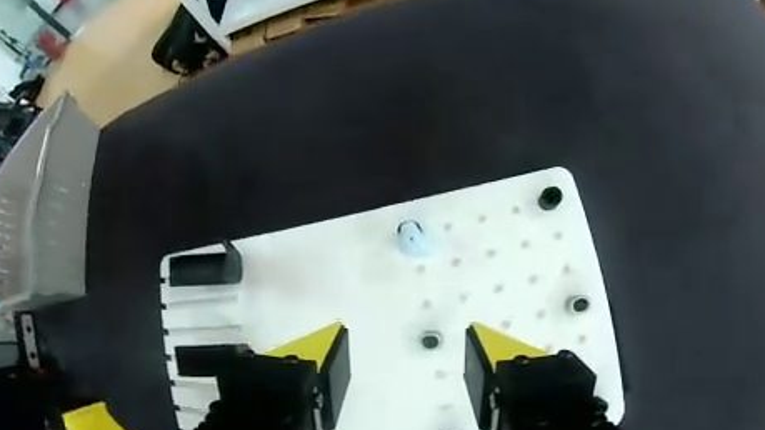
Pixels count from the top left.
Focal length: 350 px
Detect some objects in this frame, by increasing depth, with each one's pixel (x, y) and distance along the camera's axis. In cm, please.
1. small black cylinder: [550, 197], 18.8 cm
2. light blue round part: [412, 239], 19.1 cm

